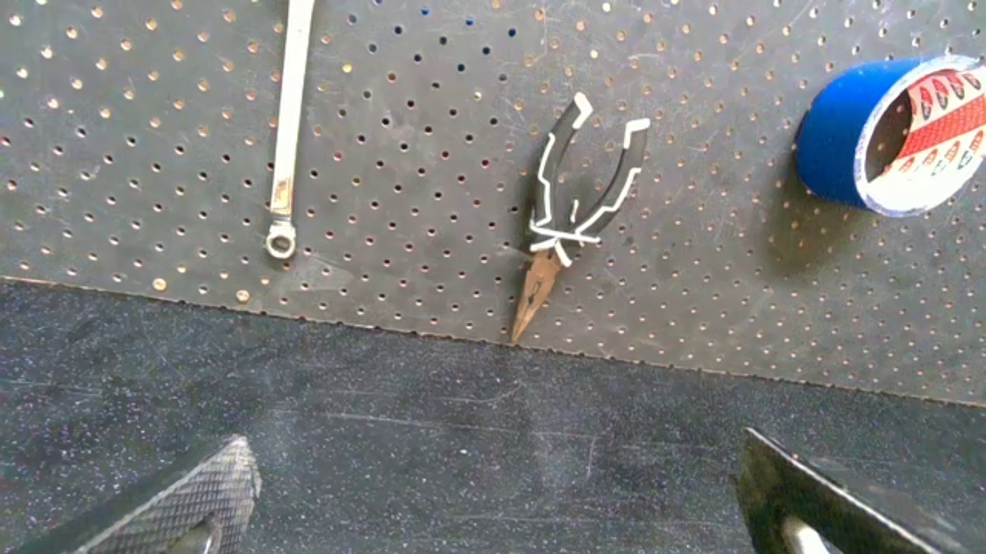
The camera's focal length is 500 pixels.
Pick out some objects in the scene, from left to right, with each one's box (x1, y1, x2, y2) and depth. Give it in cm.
- silver metal wrench: [265, 0, 316, 259]; 33.1 cm
- needle-nose pliers: [511, 92, 650, 343]; 32.5 cm
- blue tape roll: [797, 55, 977, 217]; 31.0 cm

